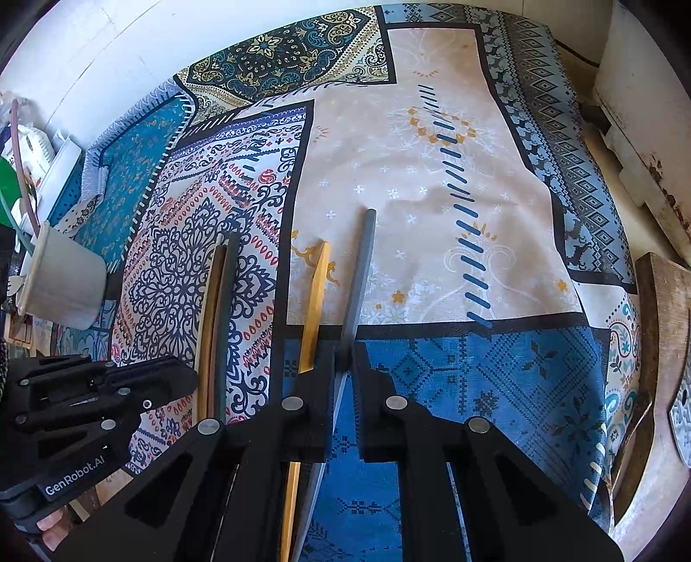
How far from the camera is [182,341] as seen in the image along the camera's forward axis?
14.9cm

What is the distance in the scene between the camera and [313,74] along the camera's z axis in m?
0.21

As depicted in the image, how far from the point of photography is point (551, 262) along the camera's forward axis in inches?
4.26

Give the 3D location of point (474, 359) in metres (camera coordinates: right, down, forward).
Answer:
(0.065, 0.035, 0.112)

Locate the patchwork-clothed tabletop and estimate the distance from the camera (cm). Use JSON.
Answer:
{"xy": [432, 173], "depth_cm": 14.5}

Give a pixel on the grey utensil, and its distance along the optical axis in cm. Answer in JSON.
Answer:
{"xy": [360, 272], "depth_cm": 13.3}

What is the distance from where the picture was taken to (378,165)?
154mm

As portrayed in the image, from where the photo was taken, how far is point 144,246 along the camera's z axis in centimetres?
18.3

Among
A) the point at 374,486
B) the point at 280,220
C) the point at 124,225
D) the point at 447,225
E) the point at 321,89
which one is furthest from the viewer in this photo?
the point at 124,225

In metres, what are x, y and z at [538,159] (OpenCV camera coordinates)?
(0.145, -0.091, 0.136)

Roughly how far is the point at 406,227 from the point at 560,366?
112 mm

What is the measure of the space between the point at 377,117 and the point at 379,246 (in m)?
0.11

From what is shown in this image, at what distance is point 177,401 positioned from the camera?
0.449ft

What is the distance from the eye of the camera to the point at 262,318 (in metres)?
0.14

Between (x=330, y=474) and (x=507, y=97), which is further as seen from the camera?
(x=507, y=97)

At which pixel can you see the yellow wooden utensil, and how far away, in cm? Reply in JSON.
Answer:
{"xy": [315, 302], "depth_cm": 13.3}

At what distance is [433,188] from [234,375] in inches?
6.13

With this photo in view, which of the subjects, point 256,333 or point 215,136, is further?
point 215,136

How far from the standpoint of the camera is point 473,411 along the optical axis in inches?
4.10

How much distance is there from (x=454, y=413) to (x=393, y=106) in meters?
0.21
